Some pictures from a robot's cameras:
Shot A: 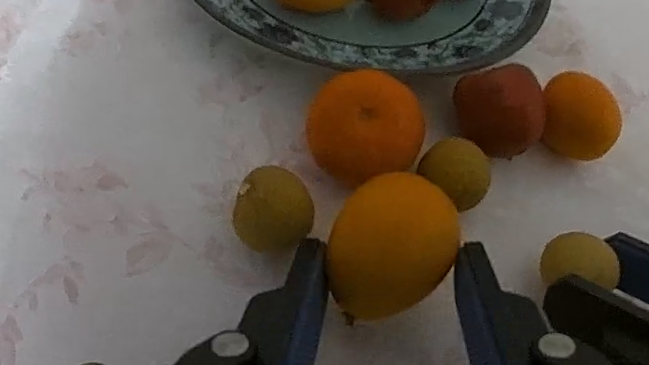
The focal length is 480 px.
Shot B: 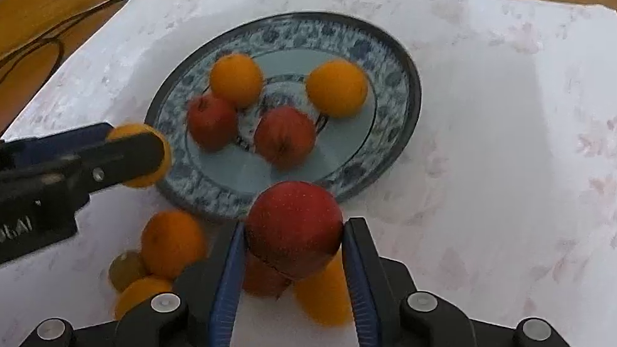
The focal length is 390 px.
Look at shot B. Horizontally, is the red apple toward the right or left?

left

